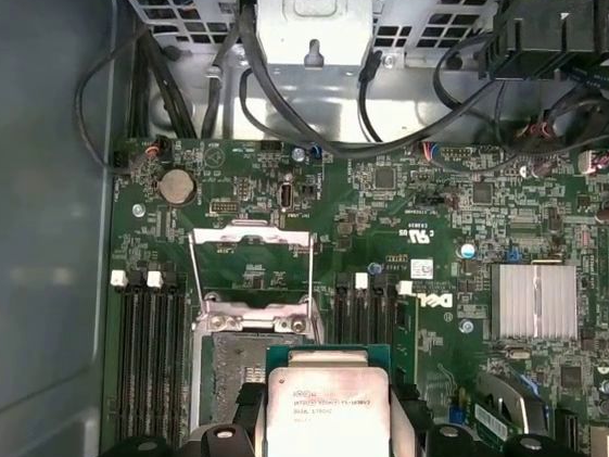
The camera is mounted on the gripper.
| depth of the surface at column 313, row 8 (cm) | 17.9 |
| depth of the cpu cover seen at column 271, row 235 (cm) | 24.8 |
| depth of the surface at column 121, row 154 (cm) | 25.3 |
| depth of the finned heat sink seen at column 533, row 299 (cm) | 23.9 |
